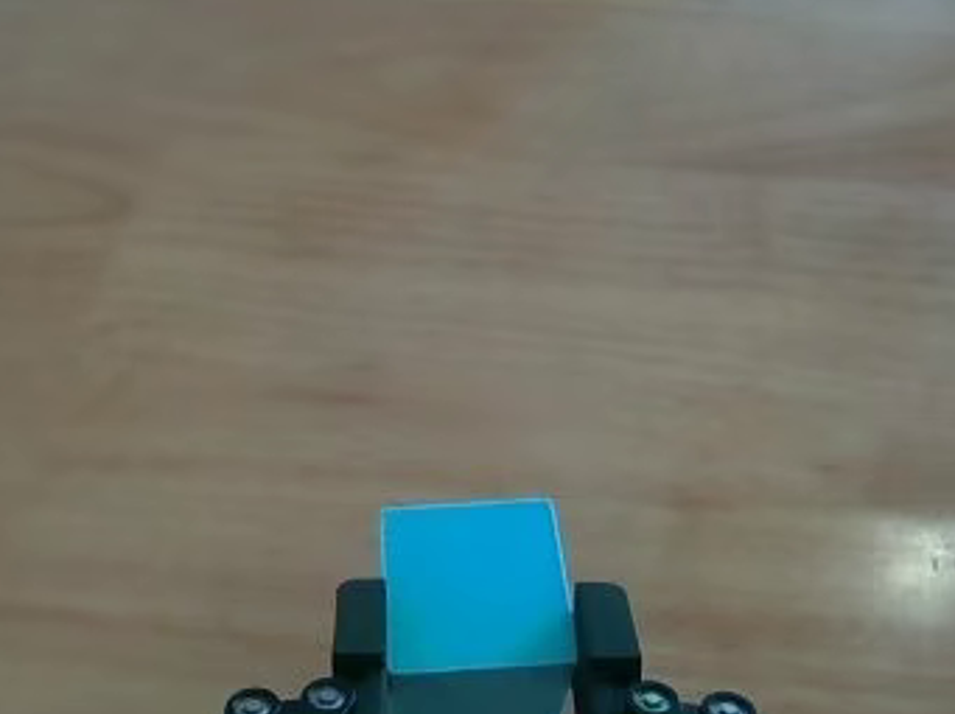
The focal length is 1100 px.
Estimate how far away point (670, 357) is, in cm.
26.0
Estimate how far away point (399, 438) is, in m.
0.247
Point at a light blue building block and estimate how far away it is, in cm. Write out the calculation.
Pixel: (477, 583)
Endpoints: (387, 624), (569, 615)
Span in pixels = sqrt((569 - 387)**2 + (624 - 615)**2) = 182 px
Real span ~ 2.9 cm
Depth = focal length * real span / span in pixels = 1100 * 2.9 / 182 = 17.5 cm
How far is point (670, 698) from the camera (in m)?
0.149
